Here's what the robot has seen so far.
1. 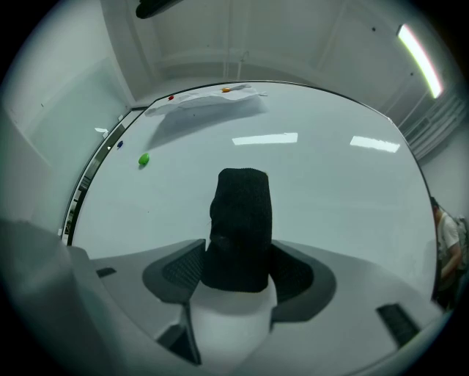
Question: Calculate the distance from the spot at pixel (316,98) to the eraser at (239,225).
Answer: 40.2 cm.

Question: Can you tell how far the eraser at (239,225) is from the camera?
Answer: 9.2 cm.

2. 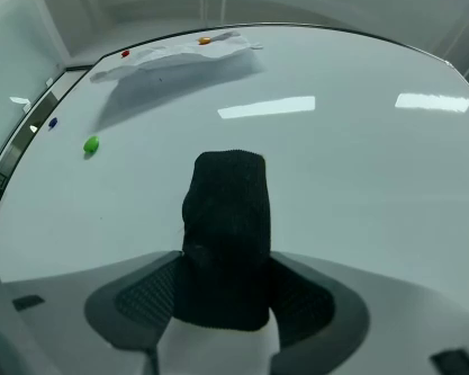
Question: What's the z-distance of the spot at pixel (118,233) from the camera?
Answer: 14.0 cm.

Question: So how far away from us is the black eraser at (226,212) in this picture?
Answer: 10.2 cm.

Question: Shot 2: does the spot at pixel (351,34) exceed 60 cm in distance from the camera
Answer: No.

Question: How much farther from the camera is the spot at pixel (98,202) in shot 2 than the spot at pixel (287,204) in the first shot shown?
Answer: 4.5 cm.

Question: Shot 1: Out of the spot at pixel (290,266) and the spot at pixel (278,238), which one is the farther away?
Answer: The spot at pixel (278,238).

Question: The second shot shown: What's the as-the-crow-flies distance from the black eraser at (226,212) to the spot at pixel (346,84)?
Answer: 24.2 cm.

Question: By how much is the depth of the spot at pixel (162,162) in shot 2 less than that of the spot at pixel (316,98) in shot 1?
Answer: 5.7 cm.

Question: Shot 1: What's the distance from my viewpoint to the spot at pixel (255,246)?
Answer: 8.7 cm.

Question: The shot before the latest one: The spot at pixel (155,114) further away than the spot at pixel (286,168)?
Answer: Yes.

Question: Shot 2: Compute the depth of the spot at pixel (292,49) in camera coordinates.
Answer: 24.8 cm.

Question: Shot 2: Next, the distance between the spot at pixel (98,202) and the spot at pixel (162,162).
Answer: 9.0 cm.

